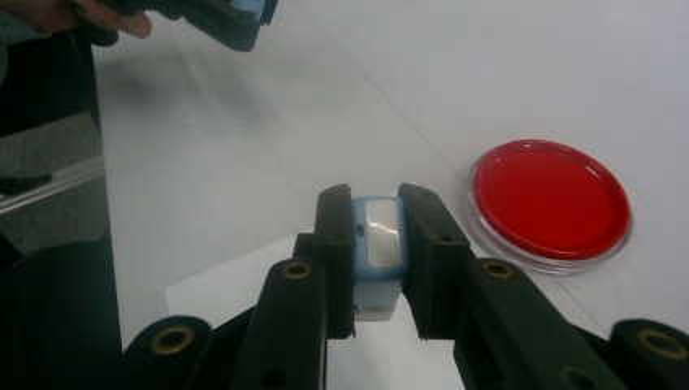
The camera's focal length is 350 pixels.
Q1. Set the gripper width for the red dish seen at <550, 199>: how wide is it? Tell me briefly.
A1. Probably around 3.0 inches.

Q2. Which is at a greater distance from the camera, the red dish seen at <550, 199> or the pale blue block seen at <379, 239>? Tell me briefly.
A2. That would be the red dish.

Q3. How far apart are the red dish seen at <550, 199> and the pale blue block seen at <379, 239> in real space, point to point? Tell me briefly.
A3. Around 5.4 inches, point to point.

